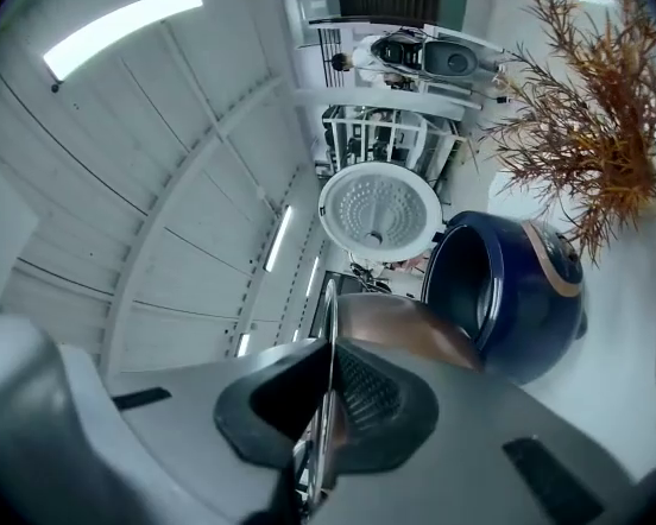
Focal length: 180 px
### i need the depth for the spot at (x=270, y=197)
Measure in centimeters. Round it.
approx. 287cm

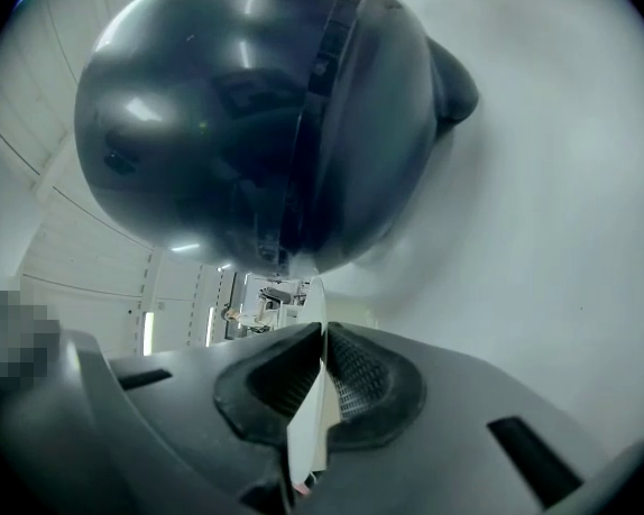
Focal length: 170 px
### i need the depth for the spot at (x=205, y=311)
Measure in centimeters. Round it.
approx. 366cm

